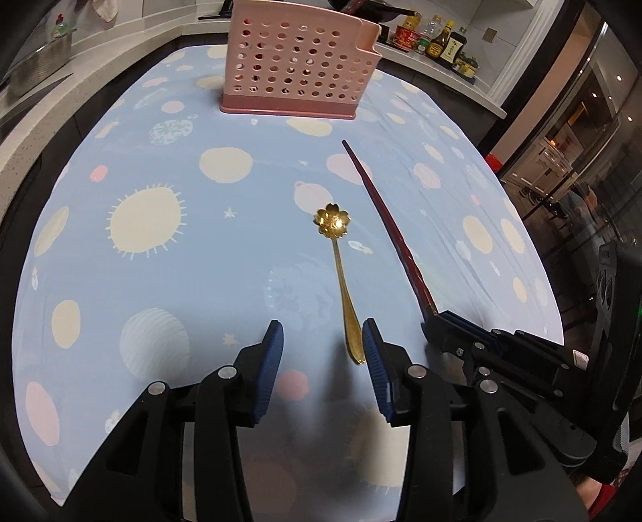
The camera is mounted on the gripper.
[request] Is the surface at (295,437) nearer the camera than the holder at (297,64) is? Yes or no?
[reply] yes
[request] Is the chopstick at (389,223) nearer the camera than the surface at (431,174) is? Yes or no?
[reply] yes
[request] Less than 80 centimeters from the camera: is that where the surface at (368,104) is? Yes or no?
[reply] yes
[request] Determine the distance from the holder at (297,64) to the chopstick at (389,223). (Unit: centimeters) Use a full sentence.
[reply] Measured point to point, the holder at (297,64) and the chopstick at (389,223) are 20.4 centimeters apart.
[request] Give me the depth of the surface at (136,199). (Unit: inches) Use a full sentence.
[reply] The surface at (136,199) has a depth from the camera of 6.1 inches.
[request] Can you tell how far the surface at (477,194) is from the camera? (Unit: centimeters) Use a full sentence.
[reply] The distance from the camera to the surface at (477,194) is 30.4 centimeters.
